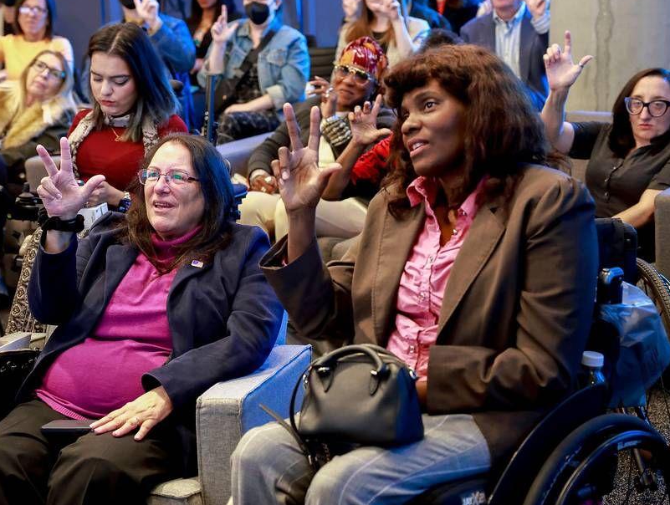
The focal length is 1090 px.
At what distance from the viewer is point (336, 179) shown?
404 centimetres

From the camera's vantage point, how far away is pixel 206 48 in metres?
7.22

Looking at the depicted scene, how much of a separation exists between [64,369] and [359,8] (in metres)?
6.01

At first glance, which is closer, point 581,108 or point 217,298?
point 217,298

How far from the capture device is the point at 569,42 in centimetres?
382

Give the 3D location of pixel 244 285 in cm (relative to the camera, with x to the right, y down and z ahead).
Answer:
(-22, 8, 260)

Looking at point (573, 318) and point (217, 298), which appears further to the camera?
point (217, 298)

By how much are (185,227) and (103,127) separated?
3.67ft

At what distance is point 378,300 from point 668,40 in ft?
9.77

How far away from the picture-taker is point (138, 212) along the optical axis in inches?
109

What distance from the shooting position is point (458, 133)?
2161mm

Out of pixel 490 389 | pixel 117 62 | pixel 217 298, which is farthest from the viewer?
pixel 117 62

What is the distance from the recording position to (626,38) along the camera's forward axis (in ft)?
15.6

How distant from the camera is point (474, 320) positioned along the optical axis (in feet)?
6.80

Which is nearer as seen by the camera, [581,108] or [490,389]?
[490,389]

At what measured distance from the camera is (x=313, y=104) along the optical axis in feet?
15.6

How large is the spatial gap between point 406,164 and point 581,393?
61 centimetres

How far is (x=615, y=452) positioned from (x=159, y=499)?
3.10 feet

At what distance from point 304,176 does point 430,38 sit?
2045 millimetres

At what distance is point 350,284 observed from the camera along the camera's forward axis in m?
2.34

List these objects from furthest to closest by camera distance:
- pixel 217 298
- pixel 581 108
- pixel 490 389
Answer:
pixel 581 108, pixel 217 298, pixel 490 389

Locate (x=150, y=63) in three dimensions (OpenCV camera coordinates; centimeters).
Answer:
(-61, -62, 359)

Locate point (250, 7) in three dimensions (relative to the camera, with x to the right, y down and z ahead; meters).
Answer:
(-0.49, -1.43, 6.40)
